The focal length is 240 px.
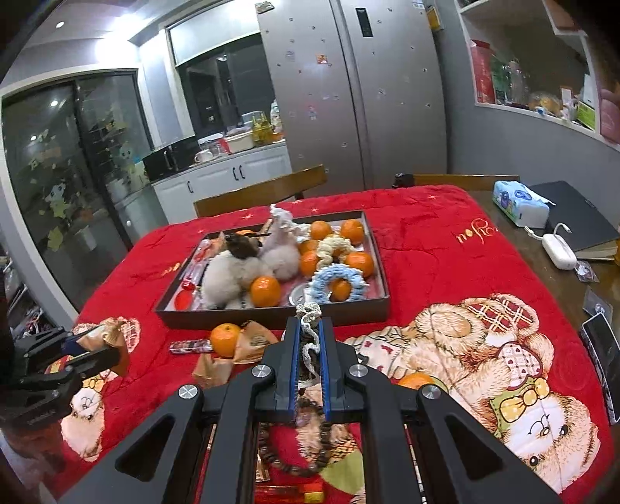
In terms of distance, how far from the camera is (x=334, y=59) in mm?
864

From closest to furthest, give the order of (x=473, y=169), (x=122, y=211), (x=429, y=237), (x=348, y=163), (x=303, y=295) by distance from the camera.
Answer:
(x=303, y=295) < (x=429, y=237) < (x=473, y=169) < (x=348, y=163) < (x=122, y=211)

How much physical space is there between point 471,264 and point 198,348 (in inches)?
15.54

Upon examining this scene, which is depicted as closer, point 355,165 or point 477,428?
point 477,428

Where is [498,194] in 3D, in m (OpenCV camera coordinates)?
(0.450, -0.163, 0.417)

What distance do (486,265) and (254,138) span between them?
1773mm

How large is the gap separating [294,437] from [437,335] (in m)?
0.18

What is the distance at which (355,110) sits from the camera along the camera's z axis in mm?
1028

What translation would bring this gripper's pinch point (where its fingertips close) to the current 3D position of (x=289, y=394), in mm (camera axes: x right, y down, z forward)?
(-7, 6, -61)

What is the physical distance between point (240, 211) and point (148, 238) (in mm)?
328

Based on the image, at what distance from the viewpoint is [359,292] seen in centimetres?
25.5

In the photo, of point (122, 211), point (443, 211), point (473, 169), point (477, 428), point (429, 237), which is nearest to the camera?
point (477, 428)

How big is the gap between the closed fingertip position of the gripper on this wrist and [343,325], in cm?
14.8

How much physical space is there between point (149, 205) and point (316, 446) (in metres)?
2.44

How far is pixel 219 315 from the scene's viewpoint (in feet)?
0.90

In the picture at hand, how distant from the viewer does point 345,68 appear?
2.922ft

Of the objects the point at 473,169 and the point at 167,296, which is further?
the point at 473,169

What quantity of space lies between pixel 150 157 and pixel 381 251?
213.2 centimetres

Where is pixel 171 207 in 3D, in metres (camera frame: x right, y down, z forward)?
(-1.258, -0.516, 1.888)

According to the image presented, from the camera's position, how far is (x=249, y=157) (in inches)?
63.94

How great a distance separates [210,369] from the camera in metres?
0.21

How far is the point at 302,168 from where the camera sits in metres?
1.25

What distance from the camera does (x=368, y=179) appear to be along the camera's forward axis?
125.5 centimetres

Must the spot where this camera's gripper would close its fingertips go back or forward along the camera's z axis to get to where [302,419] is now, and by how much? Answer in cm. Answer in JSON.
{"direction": "forward", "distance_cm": 5.5}

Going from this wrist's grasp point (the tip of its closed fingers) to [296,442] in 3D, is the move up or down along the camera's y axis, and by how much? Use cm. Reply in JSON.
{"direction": "down", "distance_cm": 12.1}

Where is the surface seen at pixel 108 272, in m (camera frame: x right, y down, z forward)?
(-1.591, 0.072, 1.400)

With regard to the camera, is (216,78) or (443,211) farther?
(216,78)
